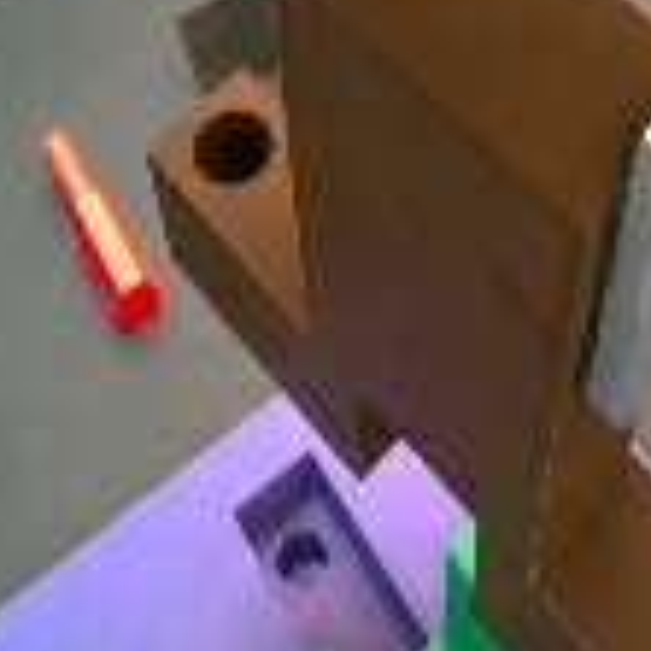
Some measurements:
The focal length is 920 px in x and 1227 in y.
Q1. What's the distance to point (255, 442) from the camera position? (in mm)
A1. Roughly 344 millimetres

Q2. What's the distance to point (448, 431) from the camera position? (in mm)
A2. Roughly 180 millimetres

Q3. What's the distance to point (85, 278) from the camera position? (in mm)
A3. Roughly 465 millimetres

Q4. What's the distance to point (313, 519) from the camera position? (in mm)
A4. Roughly 350 millimetres

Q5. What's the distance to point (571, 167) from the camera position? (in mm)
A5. Roughly 127 millimetres

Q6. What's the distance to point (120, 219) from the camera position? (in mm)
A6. Roughly 458 millimetres

